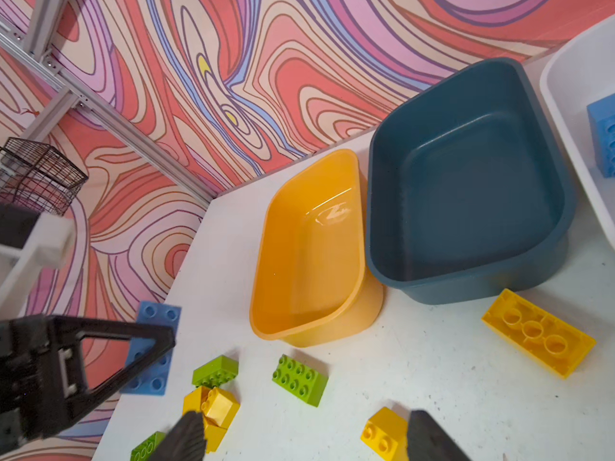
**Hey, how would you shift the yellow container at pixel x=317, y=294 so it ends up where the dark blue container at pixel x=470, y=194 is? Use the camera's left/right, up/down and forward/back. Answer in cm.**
right by 16.3 / up by 11.3 / back by 7.8

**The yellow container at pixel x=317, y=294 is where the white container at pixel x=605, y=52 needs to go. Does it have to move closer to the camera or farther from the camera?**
farther

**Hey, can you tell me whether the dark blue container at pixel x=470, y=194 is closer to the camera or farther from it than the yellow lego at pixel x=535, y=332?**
farther

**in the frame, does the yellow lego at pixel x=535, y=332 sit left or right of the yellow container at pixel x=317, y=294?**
right

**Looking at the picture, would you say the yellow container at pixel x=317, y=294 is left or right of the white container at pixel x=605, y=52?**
left

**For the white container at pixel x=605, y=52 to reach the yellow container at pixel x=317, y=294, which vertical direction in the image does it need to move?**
down

